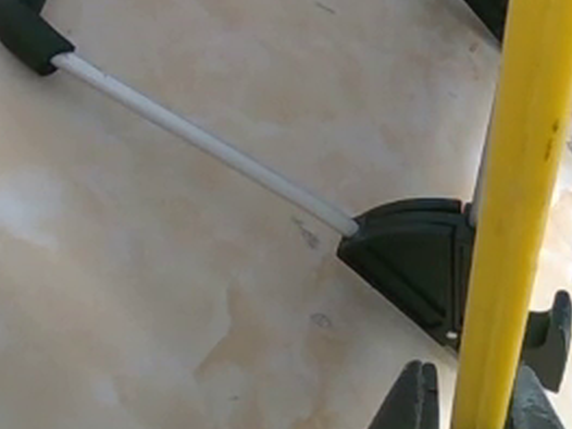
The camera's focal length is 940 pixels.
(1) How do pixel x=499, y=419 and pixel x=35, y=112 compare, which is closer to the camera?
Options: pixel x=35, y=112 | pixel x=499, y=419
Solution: pixel x=499, y=419
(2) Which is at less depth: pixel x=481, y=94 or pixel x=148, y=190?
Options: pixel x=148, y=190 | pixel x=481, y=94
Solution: pixel x=148, y=190
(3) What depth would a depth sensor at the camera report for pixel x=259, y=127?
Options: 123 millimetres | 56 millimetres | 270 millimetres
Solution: 270 millimetres
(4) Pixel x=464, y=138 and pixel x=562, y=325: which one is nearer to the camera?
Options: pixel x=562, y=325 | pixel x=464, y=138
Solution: pixel x=562, y=325
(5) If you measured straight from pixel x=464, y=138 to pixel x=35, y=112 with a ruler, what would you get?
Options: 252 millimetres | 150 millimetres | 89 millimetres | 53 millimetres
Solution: 150 millimetres
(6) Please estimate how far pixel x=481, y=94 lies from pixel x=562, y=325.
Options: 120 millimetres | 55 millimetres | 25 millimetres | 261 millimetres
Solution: 120 millimetres
